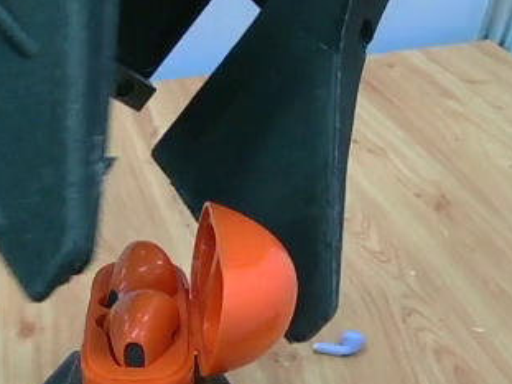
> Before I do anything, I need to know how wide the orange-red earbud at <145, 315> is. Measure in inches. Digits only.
0.5
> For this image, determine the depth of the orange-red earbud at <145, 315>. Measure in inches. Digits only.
4.5
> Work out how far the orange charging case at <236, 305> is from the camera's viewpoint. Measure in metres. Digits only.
0.106
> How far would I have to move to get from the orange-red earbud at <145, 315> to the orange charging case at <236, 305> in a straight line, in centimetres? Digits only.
1.8
